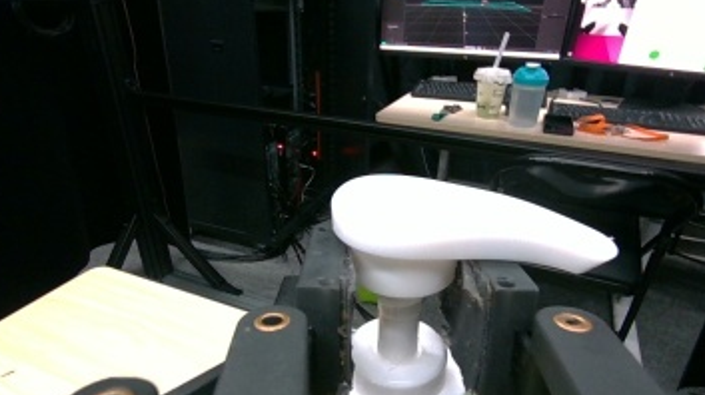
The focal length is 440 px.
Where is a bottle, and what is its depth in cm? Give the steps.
Position in the image: (530, 82)
Edges: (521, 125), (534, 63)
Apparent size = sqrt((534 - 521)^2 + (125 - 63)^2) = 63 px
True size ≈ 15.8 cm
Distance = focal length * true size / apparent size = 440 * 15.8 / 63 = 110.3 cm
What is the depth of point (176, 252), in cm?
190.9
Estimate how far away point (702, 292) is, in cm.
179.7
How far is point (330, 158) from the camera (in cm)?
221.5
